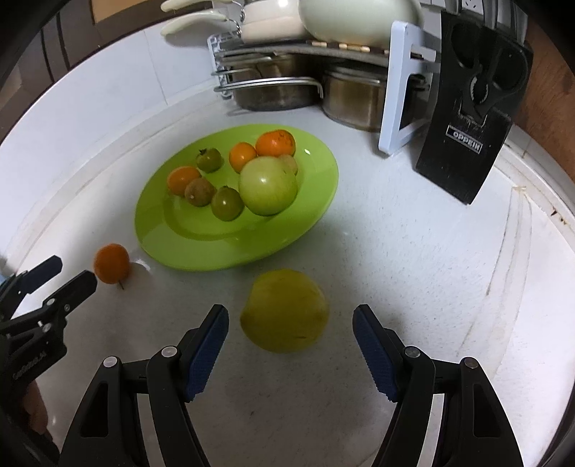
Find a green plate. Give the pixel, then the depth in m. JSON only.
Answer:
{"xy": [309, 216], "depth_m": 0.170}

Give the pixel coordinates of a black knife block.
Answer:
(471, 119)

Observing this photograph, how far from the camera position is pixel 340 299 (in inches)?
5.94

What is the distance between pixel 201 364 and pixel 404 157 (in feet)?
0.96

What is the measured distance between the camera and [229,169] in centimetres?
23.8

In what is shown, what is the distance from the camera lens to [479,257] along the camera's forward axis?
0.508 feet

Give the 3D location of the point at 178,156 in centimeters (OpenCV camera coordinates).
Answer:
(-14.8, -11.9, 24.8)

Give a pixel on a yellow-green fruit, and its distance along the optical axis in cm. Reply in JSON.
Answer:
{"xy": [284, 311], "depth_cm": 10.6}

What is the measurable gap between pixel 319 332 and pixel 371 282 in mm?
65

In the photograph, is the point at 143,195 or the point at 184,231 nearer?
the point at 184,231

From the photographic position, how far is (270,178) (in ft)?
0.54

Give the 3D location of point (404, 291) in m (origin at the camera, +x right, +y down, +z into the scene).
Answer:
(0.085, 0.033, 0.149)

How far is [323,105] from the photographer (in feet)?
1.00

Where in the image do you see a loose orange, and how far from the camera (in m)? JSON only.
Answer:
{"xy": [111, 263], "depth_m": 0.150}

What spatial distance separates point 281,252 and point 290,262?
0.01m

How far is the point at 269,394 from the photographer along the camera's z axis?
0.12 m

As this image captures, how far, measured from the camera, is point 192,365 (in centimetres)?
6.5

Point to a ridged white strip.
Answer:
(521, 244)

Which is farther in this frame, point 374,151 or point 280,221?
point 374,151

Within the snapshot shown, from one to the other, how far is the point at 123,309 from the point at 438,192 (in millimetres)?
343

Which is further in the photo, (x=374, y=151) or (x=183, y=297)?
(x=374, y=151)

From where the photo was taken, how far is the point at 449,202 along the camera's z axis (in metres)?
0.19
